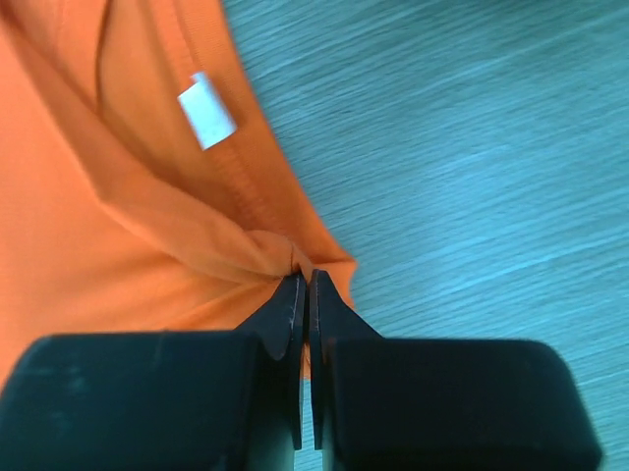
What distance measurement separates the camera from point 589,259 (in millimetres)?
173

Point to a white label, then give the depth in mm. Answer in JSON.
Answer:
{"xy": [207, 109], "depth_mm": 166}

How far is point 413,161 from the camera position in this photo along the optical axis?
0.17m

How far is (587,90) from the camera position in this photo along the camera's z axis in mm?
162

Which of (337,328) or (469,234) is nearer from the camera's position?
(337,328)

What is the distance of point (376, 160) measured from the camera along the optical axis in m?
0.17

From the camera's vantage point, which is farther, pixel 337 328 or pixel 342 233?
pixel 342 233

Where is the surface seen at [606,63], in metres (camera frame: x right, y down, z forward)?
(0.122, -0.072, 0.160)

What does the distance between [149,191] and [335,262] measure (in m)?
0.09

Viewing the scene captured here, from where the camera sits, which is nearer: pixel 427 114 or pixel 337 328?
pixel 337 328

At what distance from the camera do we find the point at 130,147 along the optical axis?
0.569ft

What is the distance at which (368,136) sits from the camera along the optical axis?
0.561 ft

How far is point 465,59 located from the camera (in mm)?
164

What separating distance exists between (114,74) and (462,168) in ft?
0.52

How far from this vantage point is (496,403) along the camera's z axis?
0.03 meters

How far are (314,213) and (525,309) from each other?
4.25 inches

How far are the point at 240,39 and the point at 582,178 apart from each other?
0.16 meters

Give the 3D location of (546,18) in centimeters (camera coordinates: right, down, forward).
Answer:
(9.7, -9.1, 15.9)
